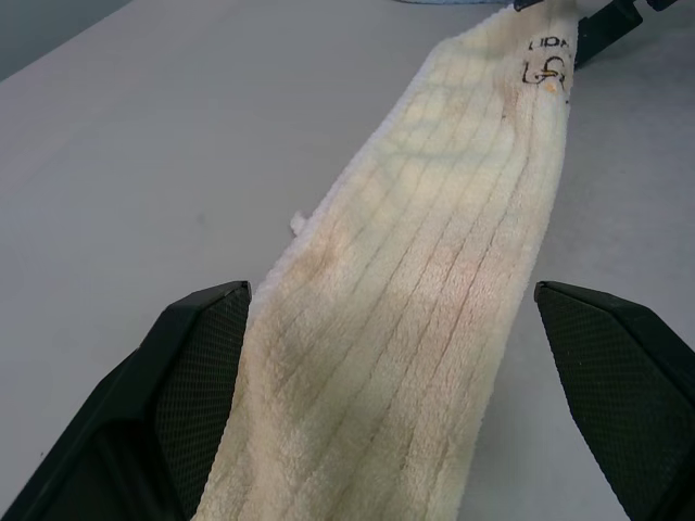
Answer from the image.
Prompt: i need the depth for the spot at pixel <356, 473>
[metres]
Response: About 0.134 metres

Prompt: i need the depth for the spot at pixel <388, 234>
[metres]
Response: About 0.200 metres

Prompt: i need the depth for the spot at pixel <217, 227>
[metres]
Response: About 0.243 metres

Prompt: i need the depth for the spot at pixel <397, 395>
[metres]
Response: About 0.148 metres

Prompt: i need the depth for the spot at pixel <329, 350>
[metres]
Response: About 0.160 metres

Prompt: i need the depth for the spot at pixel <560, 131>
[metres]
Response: About 0.228 metres

